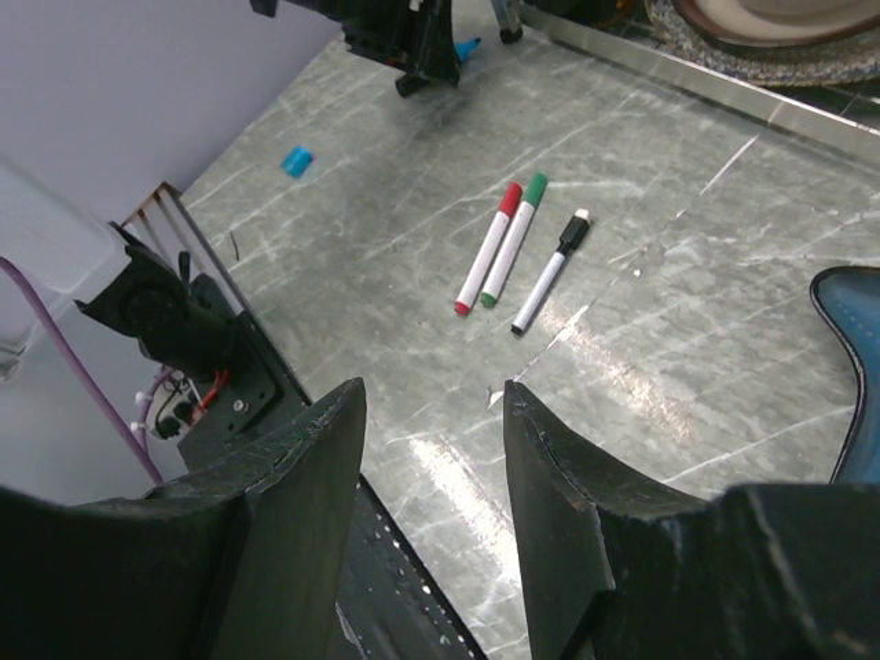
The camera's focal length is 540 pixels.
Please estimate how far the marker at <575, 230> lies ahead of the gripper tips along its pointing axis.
Around 24.4cm
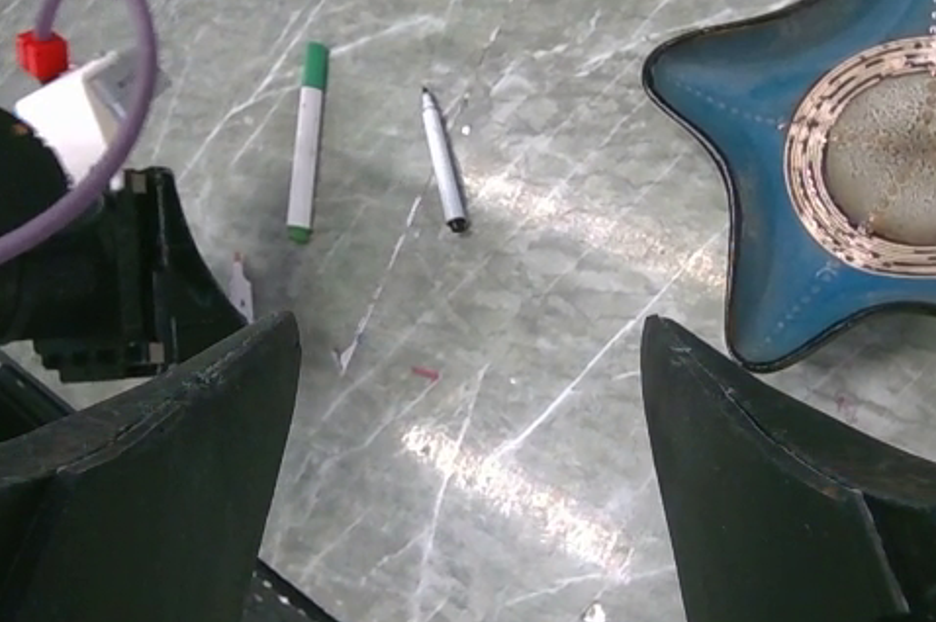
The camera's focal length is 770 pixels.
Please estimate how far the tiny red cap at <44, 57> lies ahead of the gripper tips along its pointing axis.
Around 21.1cm
